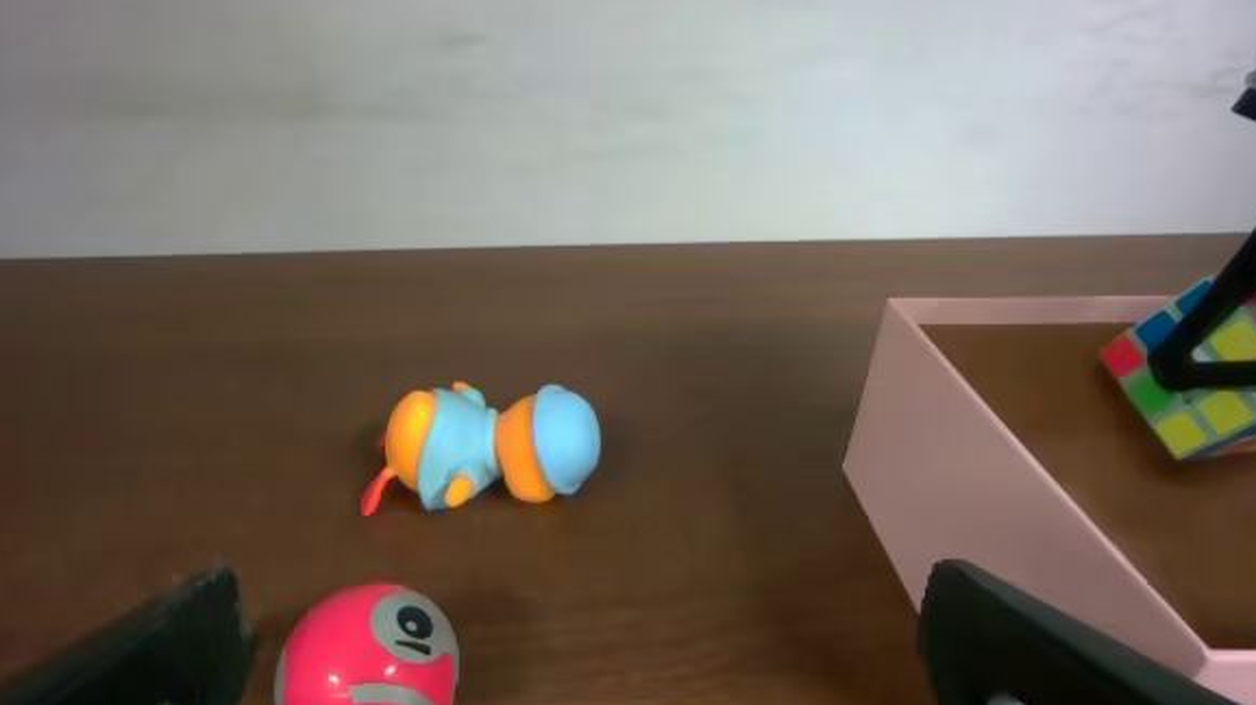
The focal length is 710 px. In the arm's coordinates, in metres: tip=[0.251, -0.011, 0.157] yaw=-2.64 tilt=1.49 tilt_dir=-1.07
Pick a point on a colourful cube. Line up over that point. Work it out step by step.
Colourful cube: at (1211, 423)
Spot straight below the gripper: below the image
Offset right in the image ~ 0.255 m
Offset up in the image ~ 0.168 m
Image right, in the arm's axes = (cos(yaw), sin(yaw)) = (cos(-2.64), sin(-2.64)) = (-0.877, -0.481)
Image up, in the arm's axes = (-sin(yaw), cos(yaw)) = (0.481, -0.877)
Move = offset right * image right + offset up * image up = 0.255 * (-0.877, -0.481) + 0.168 * (0.481, -0.877) = (-0.143, -0.270) m
Target = tip + move = (0.251, -0.011) + (-0.143, -0.270) = (0.108, -0.281) m
Length of the move = sqrt((-0.143)**2 + (-0.270)**2) = 0.306 m
Lined up already (within 0.02 m)? 0.306 >= 0.02, so no
